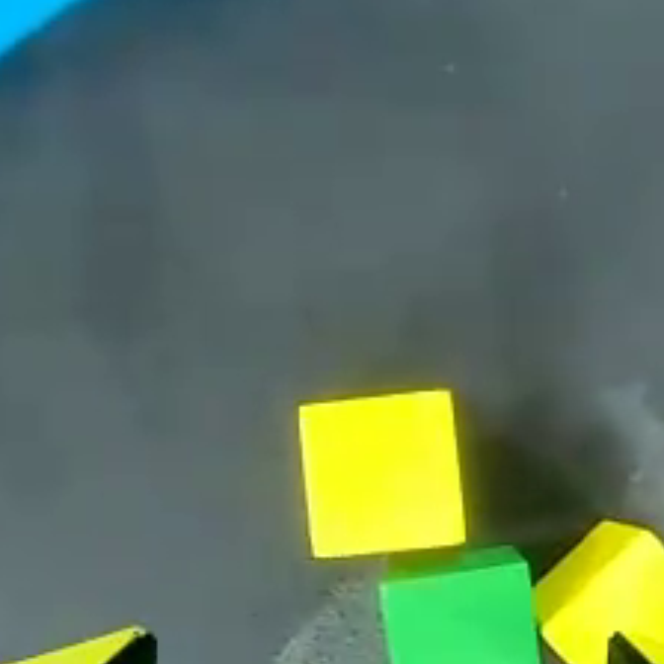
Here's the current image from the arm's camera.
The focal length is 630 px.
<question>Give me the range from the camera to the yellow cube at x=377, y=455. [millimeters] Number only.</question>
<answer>117</answer>
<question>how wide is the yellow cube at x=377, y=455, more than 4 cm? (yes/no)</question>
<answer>No.</answer>
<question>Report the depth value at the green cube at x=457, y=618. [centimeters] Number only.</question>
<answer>11.3</answer>
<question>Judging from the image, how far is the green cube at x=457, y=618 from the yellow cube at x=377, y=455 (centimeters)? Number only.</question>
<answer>3.4</answer>
